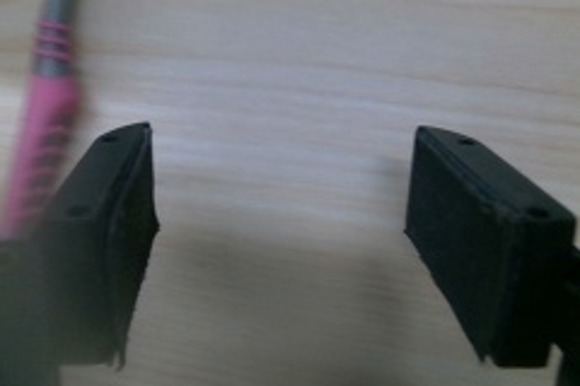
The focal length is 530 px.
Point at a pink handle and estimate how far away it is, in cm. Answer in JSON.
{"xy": [54, 90], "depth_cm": 12.3}
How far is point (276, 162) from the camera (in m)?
0.124
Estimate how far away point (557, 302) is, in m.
0.070
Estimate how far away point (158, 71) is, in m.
0.131
